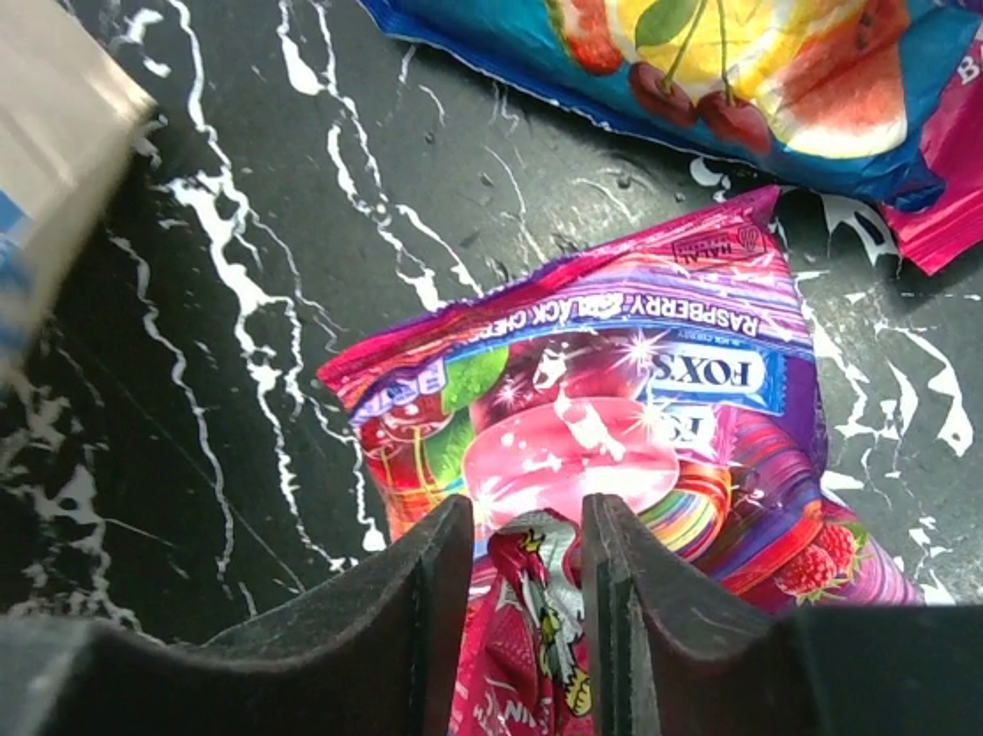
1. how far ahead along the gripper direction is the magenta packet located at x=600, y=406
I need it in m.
0.026
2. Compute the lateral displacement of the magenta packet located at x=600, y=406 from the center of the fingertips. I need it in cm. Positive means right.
1.7
